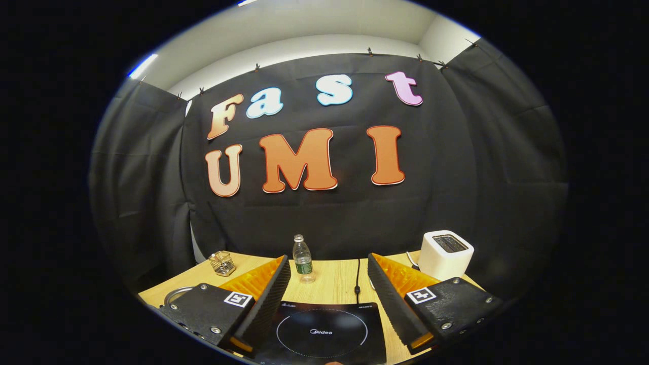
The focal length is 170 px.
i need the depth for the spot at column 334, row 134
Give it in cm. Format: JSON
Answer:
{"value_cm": 71.9}
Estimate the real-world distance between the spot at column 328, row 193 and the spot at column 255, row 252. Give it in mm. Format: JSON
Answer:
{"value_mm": 577}
